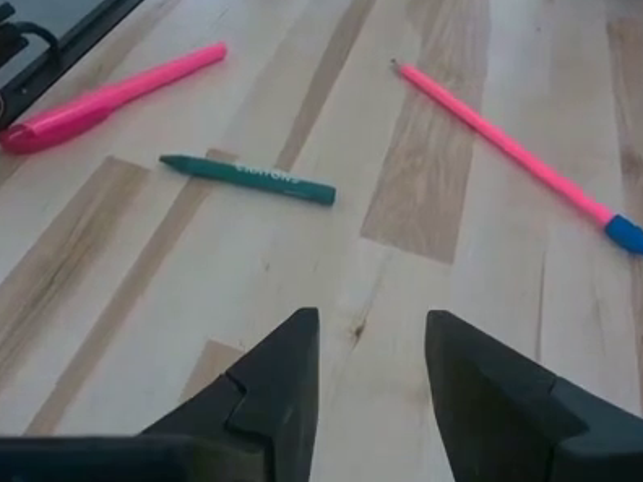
**Estimate the camera's range to the point at (522,460). Round it.**
7 cm

**Say which is more distant from the camera: the point at (564,421) or the point at (341,184).**
the point at (341,184)

**Can you tell if the point at (250,213) is more than 60 cm away from the camera?**
no

